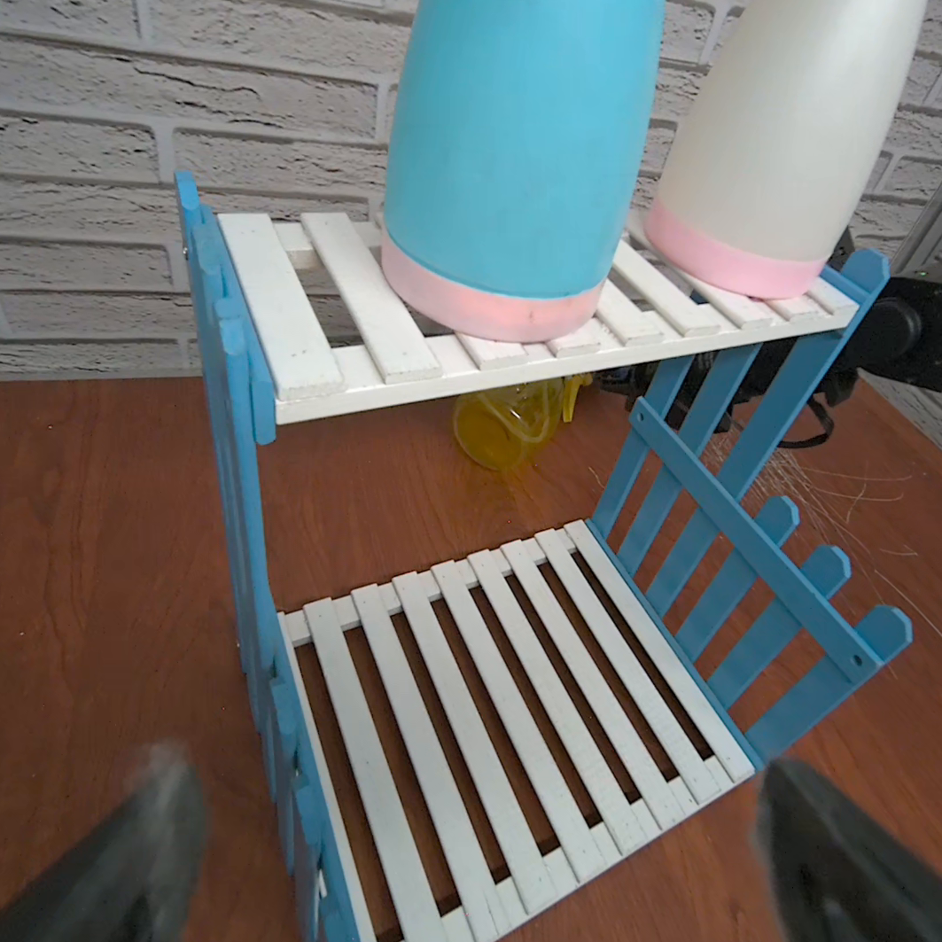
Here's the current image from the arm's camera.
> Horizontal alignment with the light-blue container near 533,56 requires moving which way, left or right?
right
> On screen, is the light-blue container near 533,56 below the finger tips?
no
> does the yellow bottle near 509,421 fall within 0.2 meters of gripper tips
no
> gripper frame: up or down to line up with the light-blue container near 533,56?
up
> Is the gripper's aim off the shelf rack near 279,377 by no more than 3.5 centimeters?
no
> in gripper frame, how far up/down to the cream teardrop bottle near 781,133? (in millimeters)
up 86 millimeters
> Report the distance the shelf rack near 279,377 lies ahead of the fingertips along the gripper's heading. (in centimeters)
9.4 centimeters
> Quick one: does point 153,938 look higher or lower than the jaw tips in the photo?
lower
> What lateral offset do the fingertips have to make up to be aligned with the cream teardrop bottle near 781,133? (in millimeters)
right 113 millimeters
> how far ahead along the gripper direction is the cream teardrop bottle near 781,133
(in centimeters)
19.3 centimeters
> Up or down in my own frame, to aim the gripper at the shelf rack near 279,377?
up
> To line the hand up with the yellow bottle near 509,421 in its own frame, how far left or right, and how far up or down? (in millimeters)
right 20 millimeters; down 132 millimeters
